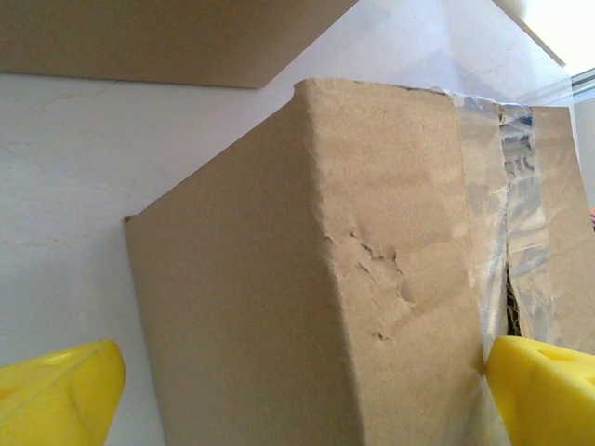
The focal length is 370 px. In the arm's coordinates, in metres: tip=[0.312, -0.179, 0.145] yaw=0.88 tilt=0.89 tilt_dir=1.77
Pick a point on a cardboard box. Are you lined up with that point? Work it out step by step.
Cardboard box: at (207, 42)
Where the gripper would land if lowered straight down: (157, 328)
Error right in the image ≈ 0.000 m
Error up in the image ≈ 0.140 m
Image right, in the arm's axes = (cos(yaw), sin(yaw)) = (cos(0.88), sin(0.88)) = (0.637, 0.771)
Image up, in the arm's axes = (-sin(yaw), cos(yaw)) = (-0.771, 0.637)
Move = error right × image right + error up × image up = 0.000 × (0.637, 0.771) + 0.140 × (-0.771, 0.637) = (-0.108, 0.089) m
Target = tip + move = (0.312, -0.179) + (-0.108, 0.089) = (0.204, -0.090) m
Length of the move = √((-0.108)² + 0.089²) = 0.140 m
Lined up (within 0.02 m)? 0.140 ≥ 0.02, so no
